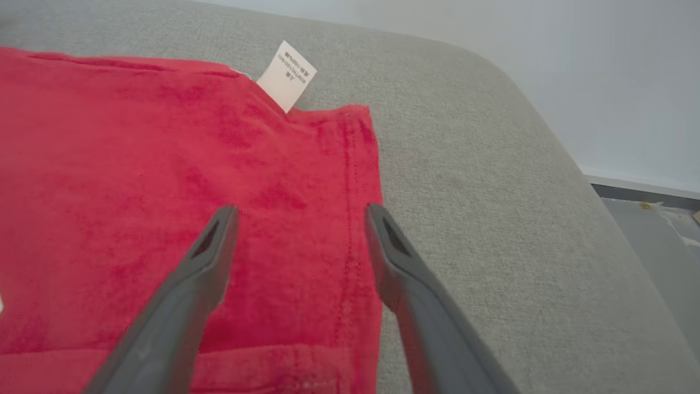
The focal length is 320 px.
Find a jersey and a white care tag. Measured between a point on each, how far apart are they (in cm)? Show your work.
Jersey: at (91, 143), depth ~ 15.3 cm
White care tag: at (287, 75), depth ~ 17.4 cm
Difference across the image ~ 10.2 cm
Depth difference = 17.4 - 15.3 = 2.1 cm
Total distance = sqrt(difference across the image**2 + depth difference**2) = sqrt(10.2**2 + 2.1**2) = 10.4 cm
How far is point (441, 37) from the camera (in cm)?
46.2
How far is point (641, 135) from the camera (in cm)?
58.3
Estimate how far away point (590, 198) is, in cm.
21.6
